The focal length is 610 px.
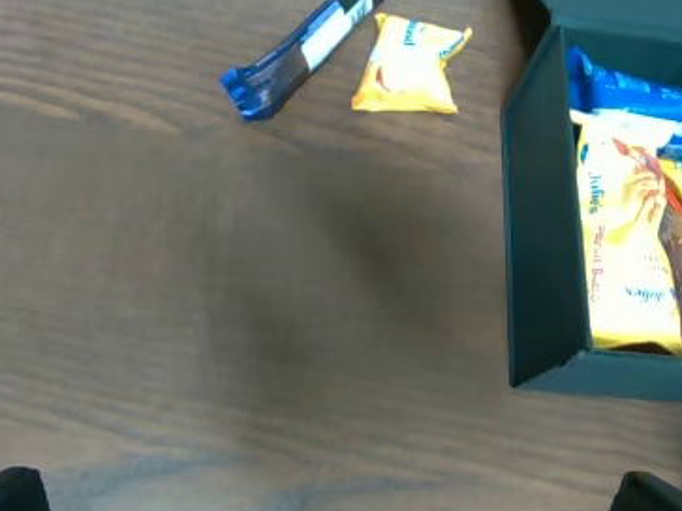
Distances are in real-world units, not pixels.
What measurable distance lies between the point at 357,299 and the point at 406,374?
49 millimetres

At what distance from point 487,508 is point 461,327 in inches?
3.74

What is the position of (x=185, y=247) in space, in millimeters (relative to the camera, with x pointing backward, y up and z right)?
(-341, 4, -88)

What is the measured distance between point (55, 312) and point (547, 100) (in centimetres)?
28.5

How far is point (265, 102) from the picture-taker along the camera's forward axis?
14.44 inches

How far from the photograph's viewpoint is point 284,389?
12.42 inches

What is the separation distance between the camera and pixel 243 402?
311mm

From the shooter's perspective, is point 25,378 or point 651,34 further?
point 651,34

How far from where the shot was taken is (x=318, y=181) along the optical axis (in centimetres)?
36.7

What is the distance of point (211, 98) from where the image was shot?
0.381 metres

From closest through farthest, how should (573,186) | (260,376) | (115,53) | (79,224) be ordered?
1. (573,186)
2. (260,376)
3. (79,224)
4. (115,53)

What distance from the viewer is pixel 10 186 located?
0.343 meters

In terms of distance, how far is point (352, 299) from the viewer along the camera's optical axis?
1.113ft

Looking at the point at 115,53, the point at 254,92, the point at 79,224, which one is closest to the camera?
the point at 79,224

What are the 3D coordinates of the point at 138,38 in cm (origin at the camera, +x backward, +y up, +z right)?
(-39.3, 13.8, -13.0)

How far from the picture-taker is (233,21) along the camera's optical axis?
0.407 metres

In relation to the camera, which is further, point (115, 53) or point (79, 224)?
point (115, 53)

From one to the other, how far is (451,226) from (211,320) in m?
0.150

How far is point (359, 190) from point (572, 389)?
0.162m

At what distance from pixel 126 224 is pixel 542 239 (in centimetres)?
22.6

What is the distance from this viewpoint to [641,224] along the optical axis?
0.292 metres

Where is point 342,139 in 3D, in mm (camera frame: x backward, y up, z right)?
(-380, 70, 1)

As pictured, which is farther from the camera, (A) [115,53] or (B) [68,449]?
(A) [115,53]
